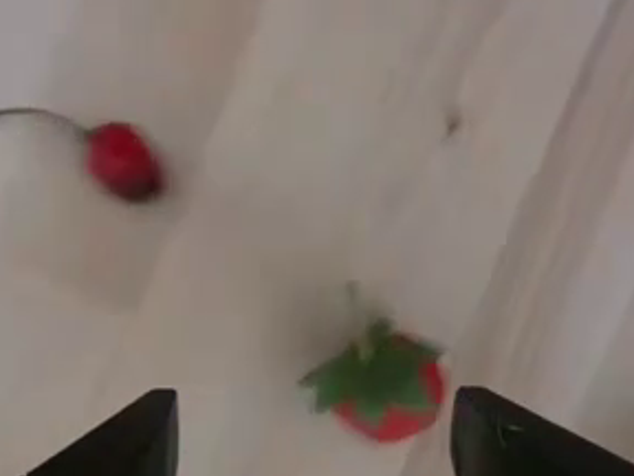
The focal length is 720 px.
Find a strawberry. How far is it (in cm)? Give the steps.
Position in the image: (379, 388)
Edges: (350, 429), (408, 332)
Apparent size = √((408 - 350)² + (429 - 332)²) = 113 px
Physical size ≈ 3.5 cm
Depth = focal length · physical size / apparent size = 720 · 3.5 / 113 = 22.3 cm
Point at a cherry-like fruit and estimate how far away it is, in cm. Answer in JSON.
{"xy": [119, 157], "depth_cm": 19.6}
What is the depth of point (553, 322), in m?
0.230
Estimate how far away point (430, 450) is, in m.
0.096
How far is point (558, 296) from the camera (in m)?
0.229
